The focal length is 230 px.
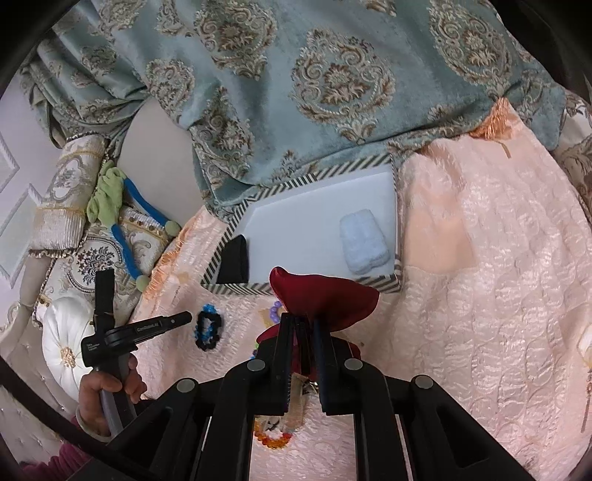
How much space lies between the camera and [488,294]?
6.31 inches

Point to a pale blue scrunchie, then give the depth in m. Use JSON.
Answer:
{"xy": [365, 246], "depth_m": 0.241}

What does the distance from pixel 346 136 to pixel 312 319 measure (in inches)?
15.53

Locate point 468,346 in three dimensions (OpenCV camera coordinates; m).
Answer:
(0.148, 0.073, 0.148)

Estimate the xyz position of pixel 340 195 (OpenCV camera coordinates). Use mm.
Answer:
(72, -114, 370)

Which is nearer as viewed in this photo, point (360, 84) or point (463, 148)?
point (463, 148)

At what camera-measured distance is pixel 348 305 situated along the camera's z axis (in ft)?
0.418

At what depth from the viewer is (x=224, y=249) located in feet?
1.372

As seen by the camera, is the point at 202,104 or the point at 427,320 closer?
the point at 427,320

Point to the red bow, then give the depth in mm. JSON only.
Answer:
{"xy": [326, 300], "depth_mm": 126}

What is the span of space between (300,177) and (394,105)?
0.233m

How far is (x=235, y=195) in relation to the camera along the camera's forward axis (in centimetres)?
57.7

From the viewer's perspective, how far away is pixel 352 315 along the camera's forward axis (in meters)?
0.130

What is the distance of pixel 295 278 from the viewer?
0.146m

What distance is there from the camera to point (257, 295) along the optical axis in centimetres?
33.8

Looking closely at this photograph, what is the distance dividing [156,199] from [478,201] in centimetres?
102.1

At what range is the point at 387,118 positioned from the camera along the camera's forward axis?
33.9 cm

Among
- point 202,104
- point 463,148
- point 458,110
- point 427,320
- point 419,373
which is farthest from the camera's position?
point 202,104

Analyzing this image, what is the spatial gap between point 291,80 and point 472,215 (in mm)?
415
